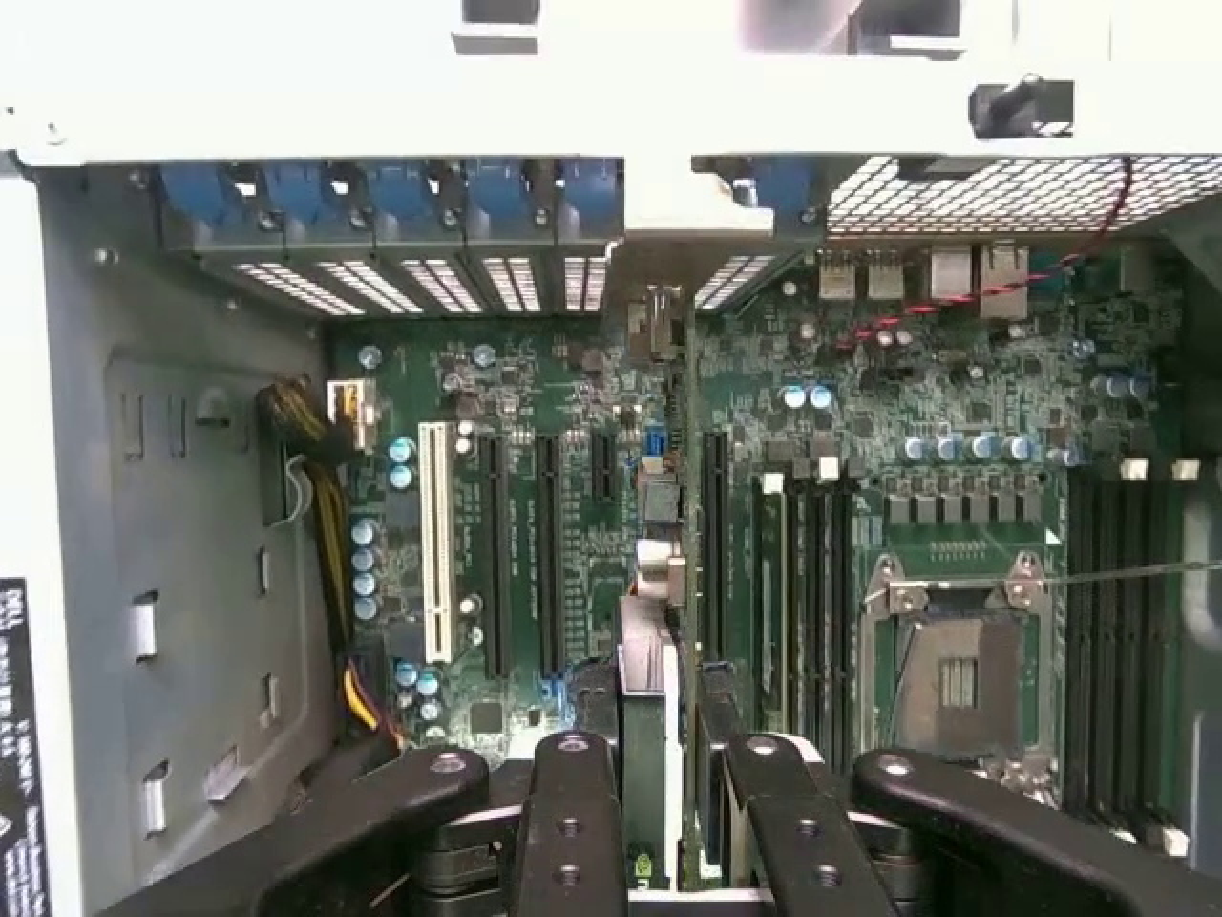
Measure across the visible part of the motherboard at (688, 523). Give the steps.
Physical size ≈ 31.5 cm
Edge pixels: (351, 515), (1172, 536)
Size in the image = √((1172 − 351)² + (536 − 515)²) = 821 px
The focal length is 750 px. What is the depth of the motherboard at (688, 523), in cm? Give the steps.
Depth = focal length × physical size ÷ size in the image = 750 × 31.5 ÷ 821 = 28.8 cm
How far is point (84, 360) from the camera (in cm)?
14.2
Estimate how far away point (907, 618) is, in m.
0.29
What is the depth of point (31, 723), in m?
0.13
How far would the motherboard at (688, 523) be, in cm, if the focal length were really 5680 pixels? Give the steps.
Depth = focal length × physical size ÷ size in the image = 5680 × 31.5 ÷ 821 = 217.9 cm
